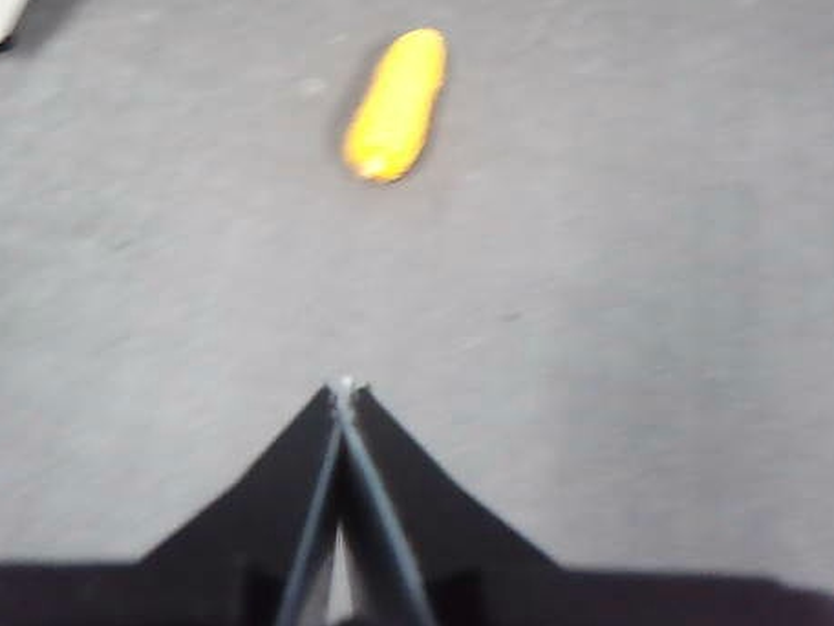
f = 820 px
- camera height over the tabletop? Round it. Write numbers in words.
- Forty-four centimetres.
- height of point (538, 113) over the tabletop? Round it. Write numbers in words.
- Zero centimetres.
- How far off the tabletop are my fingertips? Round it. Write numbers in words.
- Thirty-one centimetres.
